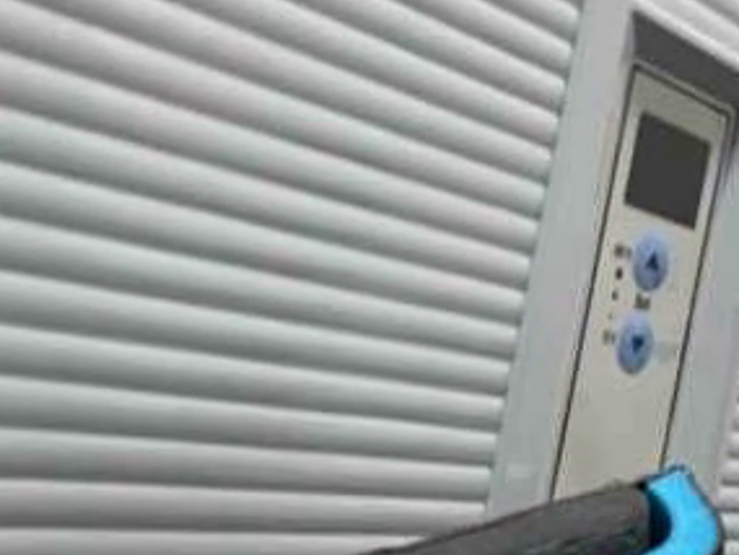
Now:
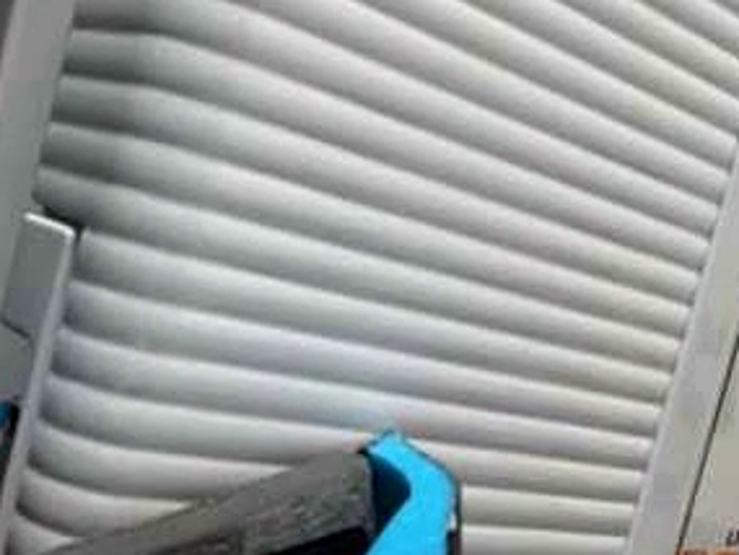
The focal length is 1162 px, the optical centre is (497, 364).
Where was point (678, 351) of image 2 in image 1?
[515, 339]
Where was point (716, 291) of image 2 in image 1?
[552, 275]
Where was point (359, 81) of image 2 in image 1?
[113, 60]
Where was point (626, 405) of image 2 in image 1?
[460, 399]
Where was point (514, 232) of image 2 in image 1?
[312, 219]
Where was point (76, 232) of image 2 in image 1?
out of view
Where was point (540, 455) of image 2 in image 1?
[365, 457]
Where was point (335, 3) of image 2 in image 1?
out of view
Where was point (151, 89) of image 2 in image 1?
out of view
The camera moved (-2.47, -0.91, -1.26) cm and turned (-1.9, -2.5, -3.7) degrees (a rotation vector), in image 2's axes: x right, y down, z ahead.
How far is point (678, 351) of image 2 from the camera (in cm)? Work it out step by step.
In image 1: (515, 339)
Lens distortion: small
Without the rotation = (515, 339) rotated by (1.9, 2.5, 3.7) degrees = (569, 303)
Parallax in x = 569 - 678 = -109 px
Pixels from centre = 569 - 497 = 72 px
Depth = (focal length × move right - pixels from centre × move ahead) / parallax = (1162 × (-2.47) - 72 × (-1.26)) / (-109) = (-2870.14 - (-90.72)) / (-109) = -2779.42 / (-109) = 25.5 cm
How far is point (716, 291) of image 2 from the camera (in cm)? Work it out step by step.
In image 1: (552, 275)
Lens distortion: small
Without the rotation = (552, 275) rotated by (1.9, 2.5, 3.7) degrees = (610, 241)
Parallax in x = 610 - 716 = -106 px
Pixels from centre = 610 - 497 = 113 px
Depth = (focal length × move right - pixels from centre × move ahead) / parallax = (1162 × (-2.47) - 113 × (-1.26)) / (-106) = (-2870.14 - (-142.38)) / (-106) = -2727.76 / (-106) = 25.7 cm
